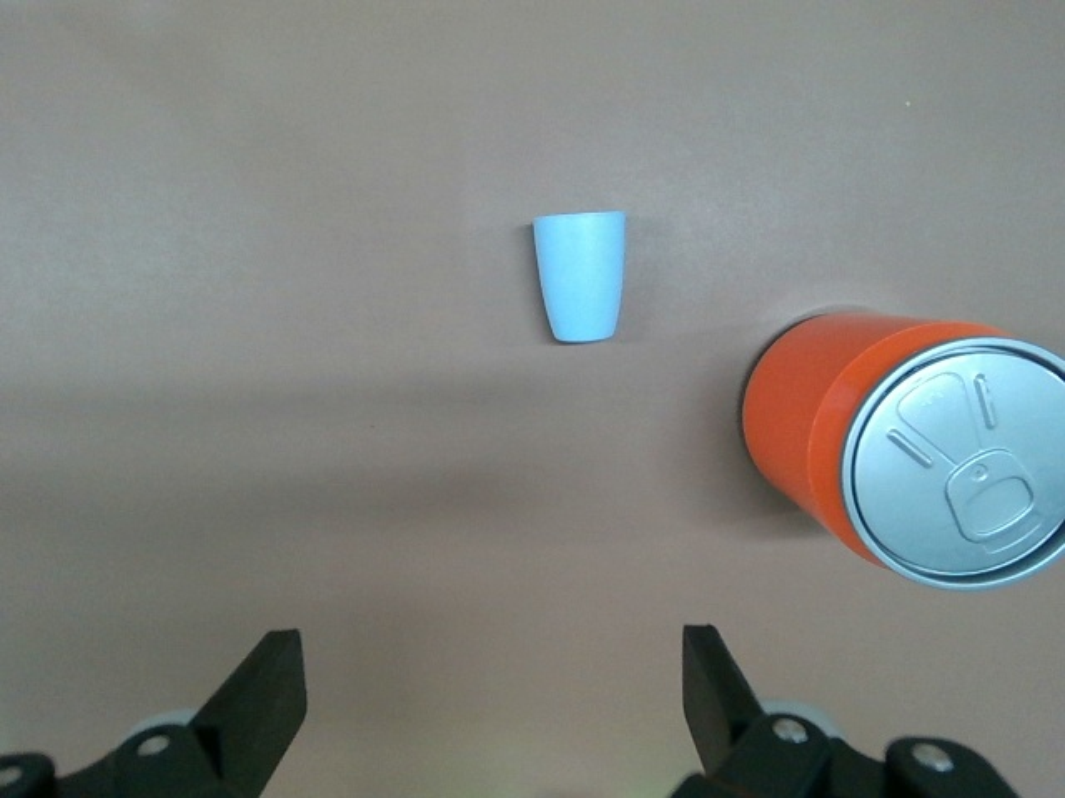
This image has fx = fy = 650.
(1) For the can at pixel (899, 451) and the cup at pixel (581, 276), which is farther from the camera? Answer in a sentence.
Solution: The cup is farther.
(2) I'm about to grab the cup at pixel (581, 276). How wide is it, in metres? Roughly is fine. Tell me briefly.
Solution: Something like 0.07m.
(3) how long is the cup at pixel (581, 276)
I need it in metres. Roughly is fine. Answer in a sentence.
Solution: I'd guess 0.11m.
